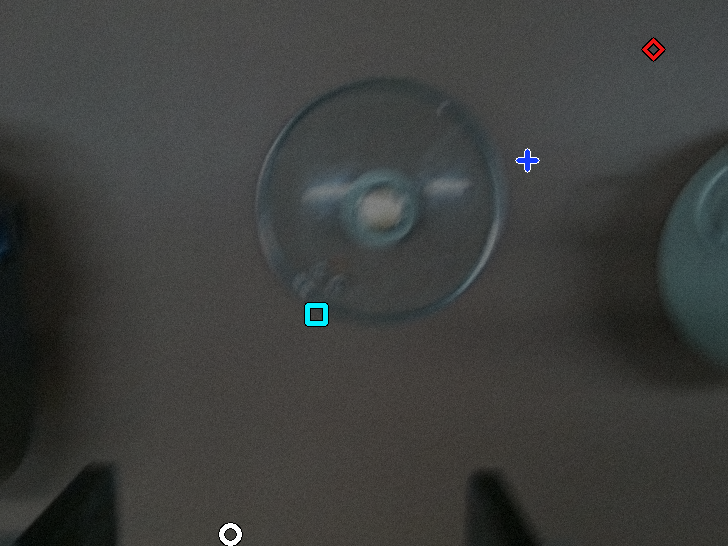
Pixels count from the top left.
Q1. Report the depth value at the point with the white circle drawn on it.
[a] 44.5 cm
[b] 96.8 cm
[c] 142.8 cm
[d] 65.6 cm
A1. [d]

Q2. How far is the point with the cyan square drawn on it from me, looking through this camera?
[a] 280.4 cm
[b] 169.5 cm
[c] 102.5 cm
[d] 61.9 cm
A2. [d]

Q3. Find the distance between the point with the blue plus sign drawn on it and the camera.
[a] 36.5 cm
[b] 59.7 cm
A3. [b]

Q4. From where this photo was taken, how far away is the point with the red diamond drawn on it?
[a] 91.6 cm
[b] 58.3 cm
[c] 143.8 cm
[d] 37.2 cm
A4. [b]

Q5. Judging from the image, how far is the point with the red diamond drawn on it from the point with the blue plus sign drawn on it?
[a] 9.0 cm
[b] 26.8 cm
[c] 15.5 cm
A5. [c]

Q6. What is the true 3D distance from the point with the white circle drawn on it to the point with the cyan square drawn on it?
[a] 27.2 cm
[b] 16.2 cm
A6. [a]

